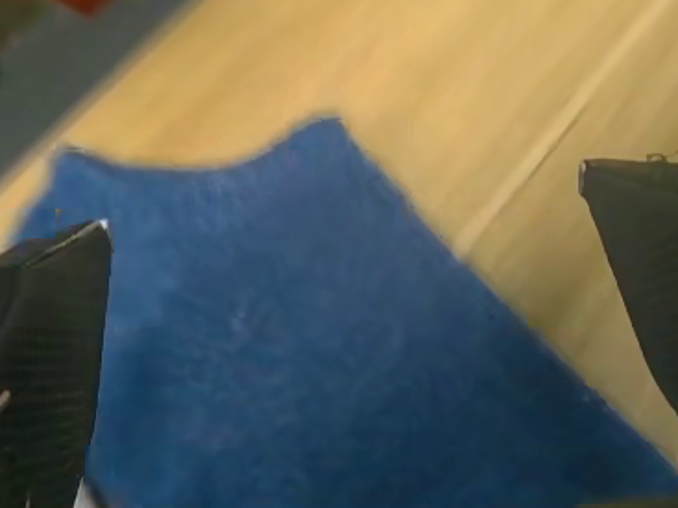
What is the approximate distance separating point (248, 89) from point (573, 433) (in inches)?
4.63

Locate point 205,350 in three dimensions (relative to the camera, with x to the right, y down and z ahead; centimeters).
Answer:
(-2.9, 2.1, 16.3)

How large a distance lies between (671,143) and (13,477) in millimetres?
169

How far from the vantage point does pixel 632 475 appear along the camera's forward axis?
0.508ft

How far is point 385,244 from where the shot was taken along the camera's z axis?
0.579 ft

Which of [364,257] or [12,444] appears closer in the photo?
[12,444]

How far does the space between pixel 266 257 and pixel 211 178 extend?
0.090 feet

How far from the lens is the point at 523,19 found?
20.2cm

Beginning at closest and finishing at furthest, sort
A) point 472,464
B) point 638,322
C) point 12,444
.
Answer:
point 12,444, point 638,322, point 472,464

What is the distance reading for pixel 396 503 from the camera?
151mm

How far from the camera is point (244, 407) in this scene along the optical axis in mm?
158

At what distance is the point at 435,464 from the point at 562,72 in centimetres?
10.7

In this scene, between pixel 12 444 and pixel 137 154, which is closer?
pixel 12 444

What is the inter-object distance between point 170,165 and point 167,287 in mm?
36

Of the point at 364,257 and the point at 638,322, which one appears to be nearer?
the point at 638,322

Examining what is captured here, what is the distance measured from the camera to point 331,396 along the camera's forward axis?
0.522ft

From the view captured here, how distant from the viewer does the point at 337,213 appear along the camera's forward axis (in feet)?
0.591

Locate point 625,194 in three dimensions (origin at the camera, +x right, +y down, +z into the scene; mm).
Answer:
(37, -8, 98)

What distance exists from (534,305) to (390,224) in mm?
38

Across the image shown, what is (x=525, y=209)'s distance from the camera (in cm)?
18.1

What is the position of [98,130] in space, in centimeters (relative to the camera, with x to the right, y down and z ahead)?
(-6.6, -3.4, 19.6)

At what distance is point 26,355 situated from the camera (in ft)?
0.242

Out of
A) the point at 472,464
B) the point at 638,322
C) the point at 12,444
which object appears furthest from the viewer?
the point at 472,464
